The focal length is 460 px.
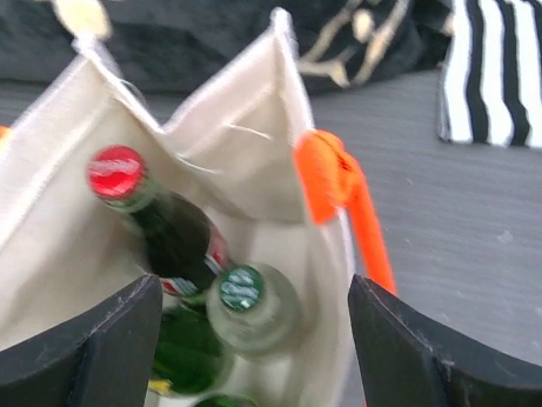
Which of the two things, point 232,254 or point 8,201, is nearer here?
point 8,201

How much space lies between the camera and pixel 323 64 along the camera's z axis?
0.43 meters

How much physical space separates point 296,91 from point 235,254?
25.4cm

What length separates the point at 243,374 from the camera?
39.6 centimetres

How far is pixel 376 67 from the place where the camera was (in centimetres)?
47.1

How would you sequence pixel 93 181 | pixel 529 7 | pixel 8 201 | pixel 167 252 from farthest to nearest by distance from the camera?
pixel 529 7
pixel 167 252
pixel 8 201
pixel 93 181

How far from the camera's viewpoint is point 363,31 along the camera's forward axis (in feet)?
1.40

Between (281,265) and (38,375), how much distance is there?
0.37 meters

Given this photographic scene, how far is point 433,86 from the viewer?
19.75 inches

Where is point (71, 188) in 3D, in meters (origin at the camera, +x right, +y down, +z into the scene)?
(-0.112, -0.008, 0.257)

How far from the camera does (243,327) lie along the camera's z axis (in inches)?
11.30

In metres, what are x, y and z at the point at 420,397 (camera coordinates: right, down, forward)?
(0.028, 0.036, 0.084)

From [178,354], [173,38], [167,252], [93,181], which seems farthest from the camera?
[173,38]

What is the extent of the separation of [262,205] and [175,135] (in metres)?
0.16

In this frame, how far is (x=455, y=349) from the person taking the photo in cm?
8.6

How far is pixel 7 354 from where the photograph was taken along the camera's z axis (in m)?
0.08

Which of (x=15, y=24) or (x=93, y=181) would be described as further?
(x=15, y=24)

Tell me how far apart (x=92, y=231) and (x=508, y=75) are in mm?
438

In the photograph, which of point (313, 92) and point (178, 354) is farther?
point (313, 92)

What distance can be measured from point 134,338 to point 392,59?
427 millimetres

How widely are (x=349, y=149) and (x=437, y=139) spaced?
0.09 meters

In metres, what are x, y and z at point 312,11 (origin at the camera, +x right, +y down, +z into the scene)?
(0.033, -0.154, 0.380)

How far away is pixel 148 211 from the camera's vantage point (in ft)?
0.78
